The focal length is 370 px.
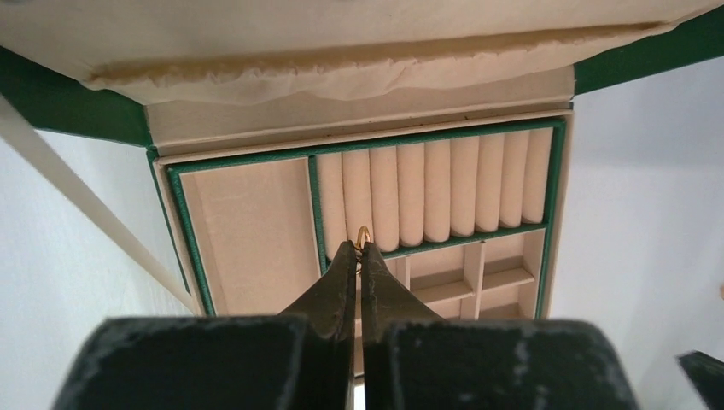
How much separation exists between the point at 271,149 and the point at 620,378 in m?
0.165

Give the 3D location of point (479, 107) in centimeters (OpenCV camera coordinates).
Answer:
(6.2, -5.3, 19.7)

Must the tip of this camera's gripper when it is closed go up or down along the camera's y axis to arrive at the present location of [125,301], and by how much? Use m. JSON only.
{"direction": "down", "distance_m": 0.047}

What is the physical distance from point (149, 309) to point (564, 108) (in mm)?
299

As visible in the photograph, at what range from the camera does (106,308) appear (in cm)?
24.7

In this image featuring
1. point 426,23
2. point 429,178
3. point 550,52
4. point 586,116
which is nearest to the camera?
point 426,23

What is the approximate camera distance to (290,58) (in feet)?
0.404

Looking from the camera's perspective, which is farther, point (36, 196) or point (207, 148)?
point (36, 196)

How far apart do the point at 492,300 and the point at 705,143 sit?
9.71 inches

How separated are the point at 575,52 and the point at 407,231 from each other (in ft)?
0.398

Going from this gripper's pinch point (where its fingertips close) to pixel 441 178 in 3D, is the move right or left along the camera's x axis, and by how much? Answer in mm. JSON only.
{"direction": "right", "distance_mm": 46}

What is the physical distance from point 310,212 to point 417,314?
4.93 inches

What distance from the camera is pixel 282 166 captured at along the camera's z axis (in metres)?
0.200

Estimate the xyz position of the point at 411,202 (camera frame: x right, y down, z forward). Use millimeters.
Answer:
(27, -3, 211)

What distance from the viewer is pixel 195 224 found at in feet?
0.613

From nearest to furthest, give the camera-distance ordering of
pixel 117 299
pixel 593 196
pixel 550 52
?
pixel 550 52, pixel 117 299, pixel 593 196

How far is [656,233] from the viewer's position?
0.341 m

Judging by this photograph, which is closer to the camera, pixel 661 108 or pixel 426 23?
pixel 426 23

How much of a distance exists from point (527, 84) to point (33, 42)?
20.3 centimetres

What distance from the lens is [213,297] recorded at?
0.202 metres

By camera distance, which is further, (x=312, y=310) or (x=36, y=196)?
(x=36, y=196)

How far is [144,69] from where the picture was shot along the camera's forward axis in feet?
0.366

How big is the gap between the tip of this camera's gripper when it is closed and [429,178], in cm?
7.9

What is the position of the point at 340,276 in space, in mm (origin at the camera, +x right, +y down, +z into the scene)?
(-7, 20, 106)

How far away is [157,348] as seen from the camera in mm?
33

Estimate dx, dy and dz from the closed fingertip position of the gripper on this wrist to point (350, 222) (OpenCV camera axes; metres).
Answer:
(-0.006, -0.009, 0.058)

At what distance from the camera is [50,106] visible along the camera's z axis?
0.099 metres
